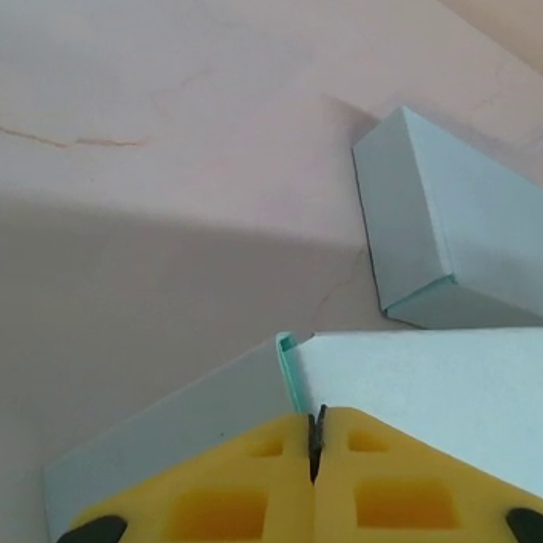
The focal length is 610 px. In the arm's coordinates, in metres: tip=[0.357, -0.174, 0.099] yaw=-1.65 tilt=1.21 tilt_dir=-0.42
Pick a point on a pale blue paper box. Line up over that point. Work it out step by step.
Pale blue paper box: at (469, 247)
Spot straight below the gripper: (73, 526)
Error right in the image: about 0.143 m
Error up in the image: about 0.126 m
Image right, in the arm's axes = (cos(yaw), sin(yaw)) = (cos(-1.65), sin(-1.65)) = (-0.079, -0.997)
Image up, in the arm's axes = (-sin(yaw), cos(yaw)) = (0.997, -0.079)
Move = error right * image right + error up * image up = 0.143 * (-0.079, -0.997) + 0.126 * (0.997, -0.079) = (0.114, -0.153) m
Target = tip + move = (0.357, -0.174) + (0.114, -0.153) = (0.471, -0.327) m
Length of the move = sqrt(0.114^2 + (-0.153)^2) = 0.191 m
Lined up before the move (within 0.02 m)? 0.191 >= 0.02, so no
